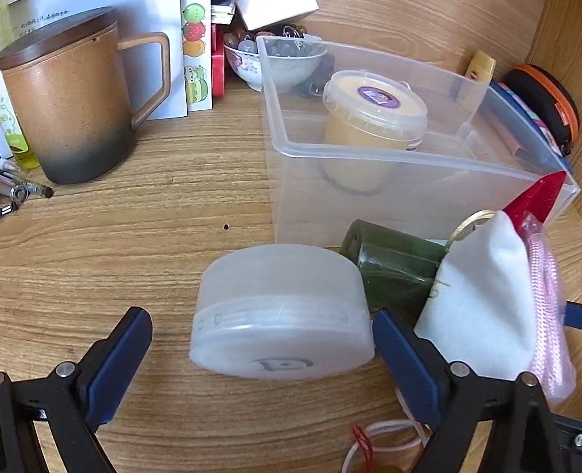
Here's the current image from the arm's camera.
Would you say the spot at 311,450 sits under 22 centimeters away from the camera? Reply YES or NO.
YES
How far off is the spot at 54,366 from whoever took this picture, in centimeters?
9.5 centimeters
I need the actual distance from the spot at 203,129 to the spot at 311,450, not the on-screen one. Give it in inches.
9.3 inches
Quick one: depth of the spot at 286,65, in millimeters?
221 millimeters
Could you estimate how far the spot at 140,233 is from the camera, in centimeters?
15.1 centimeters
